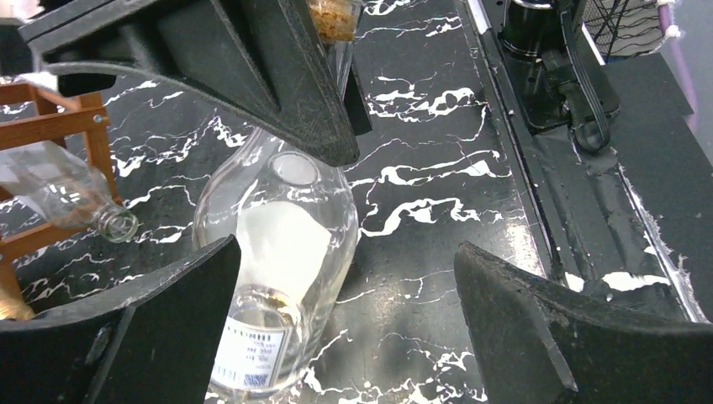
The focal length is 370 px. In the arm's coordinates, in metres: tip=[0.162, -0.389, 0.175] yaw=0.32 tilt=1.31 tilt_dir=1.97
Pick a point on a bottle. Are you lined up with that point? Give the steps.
Bottle: pixel (48, 177)
Spot straight below the gripper: (402, 306)
Offset right in the picture ≈ -0.305 m
Offset up in the picture ≈ 0.115 m
Picture right, in the arm's axes = (cos(yaw), sin(yaw)) = (cos(0.32), sin(0.32)) = (0.949, 0.315)
Picture up, in the arm's axes = (-sin(yaw), cos(yaw)) = (-0.315, 0.949)
Move = offset right × picture right + offset up × picture up = -0.305 × (0.949, 0.315) + 0.115 × (-0.315, 0.949) = (-0.326, 0.013) m
Goal = tip + move = (0.162, -0.389) + (-0.326, 0.013) = (-0.164, -0.376) m
Distance to move = √((-0.326)² + 0.013²) = 0.326 m
Lined up (within 0.02 m)? 0.326 ≥ 0.02, so no
